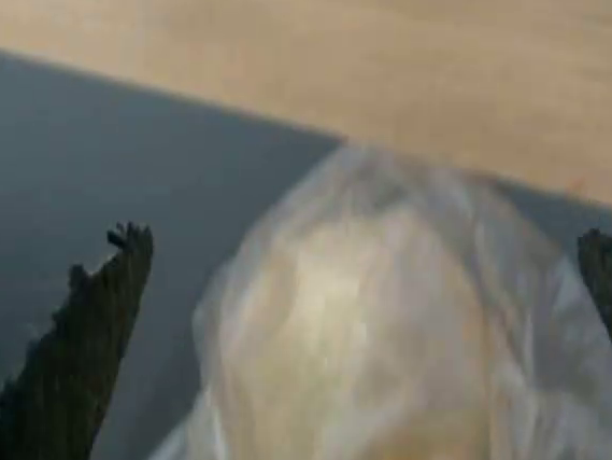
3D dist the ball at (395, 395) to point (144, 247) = 0.06 m
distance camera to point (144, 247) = 0.12 m
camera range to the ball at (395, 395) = 0.12 m
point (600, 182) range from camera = 0.22 m
